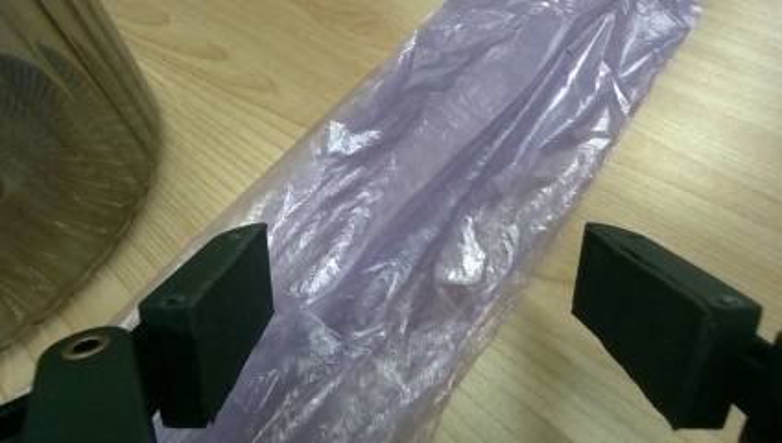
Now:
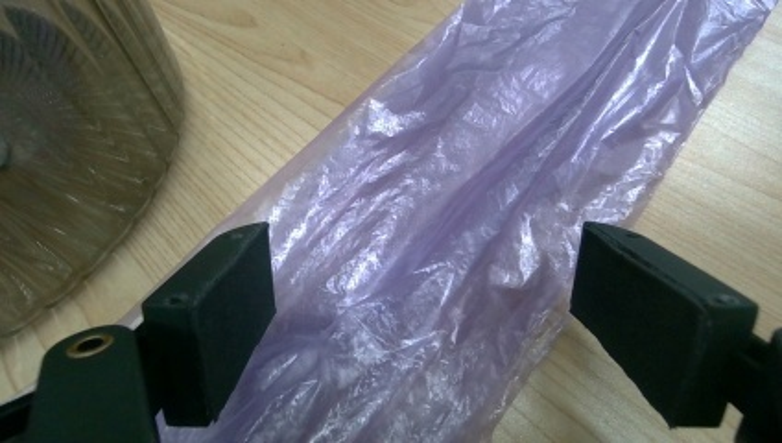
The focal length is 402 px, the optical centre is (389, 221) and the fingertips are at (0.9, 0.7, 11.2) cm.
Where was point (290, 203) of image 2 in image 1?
[258, 218]
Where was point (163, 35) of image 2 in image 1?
[139, 72]
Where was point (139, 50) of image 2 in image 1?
[116, 87]
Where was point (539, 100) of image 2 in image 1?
[484, 115]
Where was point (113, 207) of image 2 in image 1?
[96, 230]
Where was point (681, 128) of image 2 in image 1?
[611, 134]
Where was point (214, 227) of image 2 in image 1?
[188, 243]
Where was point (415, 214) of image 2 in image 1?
[371, 223]
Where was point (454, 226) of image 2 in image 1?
[399, 230]
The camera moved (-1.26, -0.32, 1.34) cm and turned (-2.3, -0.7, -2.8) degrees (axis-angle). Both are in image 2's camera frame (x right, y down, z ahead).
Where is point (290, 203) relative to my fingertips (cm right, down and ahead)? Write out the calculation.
In image 1: (258, 218)
Lens distortion: small
Corrected for the turn = (258, 218) rotated by (2.3, 0.7, 2.8) degrees = (264, 196)
Disparity in x = 264 - 290 = -26 px
Pixels from centre = 264 - 389 = -125 px
Depth = (focal length * move right - pixels from centre * move ahead) / disparity = (402 * (-1.26) - (-125) * 1.34) / (-26) = (-506.52 - (-167.5)) / (-26) = -339.02 / (-26) = 13.0 cm
Right of the camera = (x - centre x) * depth / focal length = (290 - 389) * 13.0 / 402 = -3.2 cm
Down from the camera = (y - centre y) * depth / focal length = (203 - 221) * 13.0 / 402 = -0.6 cm
From the fingertips = (right, down, depth) - fingertips = (-3.2, -0.6, 13.0) - (0.9, 0.7, 11.2) = (-4.1, -1.3, 1.8) cm
Between the fingers? no
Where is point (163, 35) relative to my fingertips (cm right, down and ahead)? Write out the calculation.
In image 1: (139, 72)
Lens distortion: small
Corrected for the turn = (139, 72) rotated by (2.3, 0.7, 2.8) degrees = (150, 42)
Disparity in x = 150 - 163 = -13 px
Pixels from centre = 150 - 389 = -239 px
Depth = (focal length * move right - pixels from centre * move ahead) / disparity = (402 * (-1.26) - (-239) * 1.34) / (-13) = (-506.52 - (-320.26)) / (-13) = -186.26 / (-13) = 14.3 cm
Right of the camera = (x - centre x) * depth / focal length = (163 - 389) * 14.3 / 402 = -8.0 cm
Down from the camera = (y - centre y) * depth / focal length = (35 - 221) * 14.3 / 402 = -6.6 cm
From the fingertips = (right, down, depth) - fingertips = (-8.0, -6.6, 14.3) - (0.9, 0.7, 11.2) = (-8.9, -7.3, 3.1) cm
Between the fingers? no
